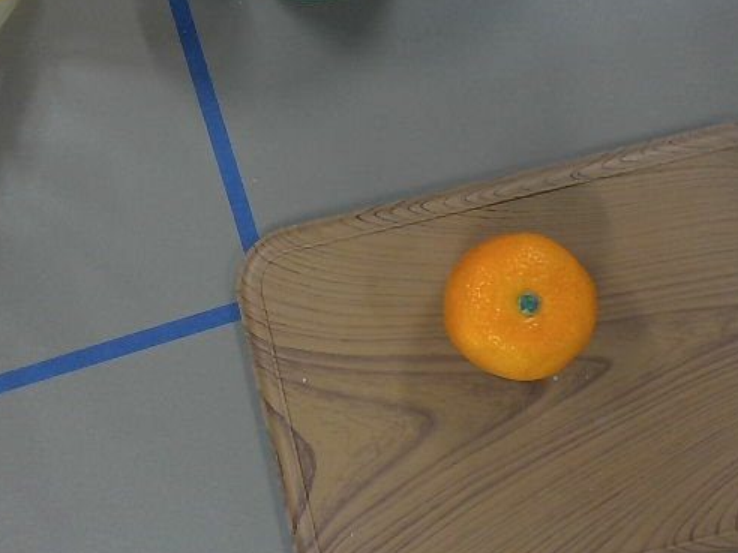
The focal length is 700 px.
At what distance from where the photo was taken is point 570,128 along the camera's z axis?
0.38m

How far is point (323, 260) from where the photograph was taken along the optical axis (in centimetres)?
36.9

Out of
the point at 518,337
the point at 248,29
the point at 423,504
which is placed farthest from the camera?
the point at 248,29

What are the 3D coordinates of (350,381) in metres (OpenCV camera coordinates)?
(-0.010, 0.055, 0.367)

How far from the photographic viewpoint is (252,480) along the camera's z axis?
1.227ft

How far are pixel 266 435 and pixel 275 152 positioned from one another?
15.4 centimetres

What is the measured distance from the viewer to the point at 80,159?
38.6cm

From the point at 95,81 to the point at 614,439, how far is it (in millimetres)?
341

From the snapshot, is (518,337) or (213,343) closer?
(518,337)

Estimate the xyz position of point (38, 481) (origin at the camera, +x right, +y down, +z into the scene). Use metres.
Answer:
(-0.177, 0.110, 0.377)

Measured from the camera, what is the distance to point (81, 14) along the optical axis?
1.277 feet

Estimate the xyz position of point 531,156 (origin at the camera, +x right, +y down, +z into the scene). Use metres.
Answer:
(0.089, -0.066, 0.380)

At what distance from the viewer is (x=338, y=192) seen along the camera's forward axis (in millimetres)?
381

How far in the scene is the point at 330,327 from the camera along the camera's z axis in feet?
1.21

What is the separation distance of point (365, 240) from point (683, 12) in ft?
0.72

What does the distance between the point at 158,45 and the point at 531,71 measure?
0.21 m

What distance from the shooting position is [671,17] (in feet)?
1.25

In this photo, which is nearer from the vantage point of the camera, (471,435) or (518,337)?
(518,337)

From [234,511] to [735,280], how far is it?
29.1 cm

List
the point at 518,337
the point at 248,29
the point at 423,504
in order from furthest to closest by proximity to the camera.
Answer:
1. the point at 248,29
2. the point at 423,504
3. the point at 518,337

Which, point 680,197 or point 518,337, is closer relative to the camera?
point 518,337

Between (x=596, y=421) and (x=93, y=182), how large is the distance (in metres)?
0.30

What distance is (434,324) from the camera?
0.37 meters
